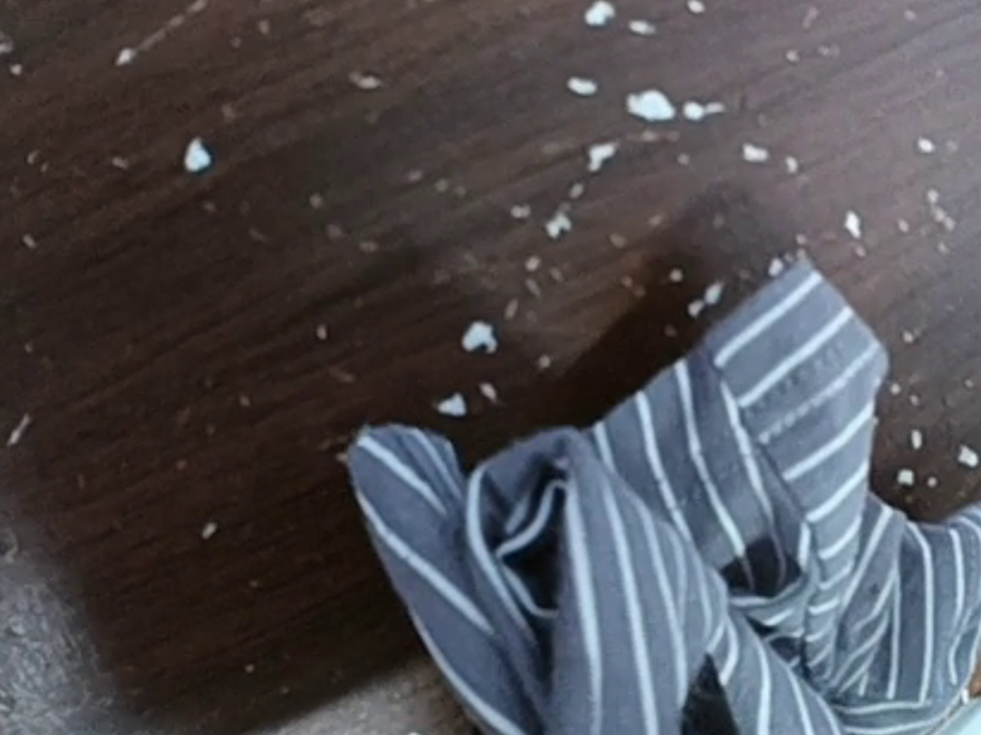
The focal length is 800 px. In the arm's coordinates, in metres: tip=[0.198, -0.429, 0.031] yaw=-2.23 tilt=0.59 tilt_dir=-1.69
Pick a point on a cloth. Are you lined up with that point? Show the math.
Cloth: at (569, 576)
Where the gripper would land: (530, 603)
Offset right in the image: about -0.007 m (measured parallel to the ground, though from here the point appears right of the landing spot)
Offset up in the image: about 0.021 m
Image right, in the arm's axes = (cos(yaw), sin(yaw)) = (cos(-2.23), sin(-2.23)) = (-0.612, -0.790)
Image up, in the arm's axes = (-sin(yaw), cos(yaw)) = (0.790, -0.612)
Move = offset right * image right + offset up * image up = -0.007 * (-0.612, -0.790) + 0.021 * (0.790, -0.612) = (0.021, -0.007) m
Goal = tip + move = (0.198, -0.429) + (0.021, -0.007) = (0.219, -0.436) m
Distance to move = sqrt(0.021^2 + (-0.007)^2) = 0.022 m
Lined up (within 0.02 m)? 0.022 >= 0.02, so no
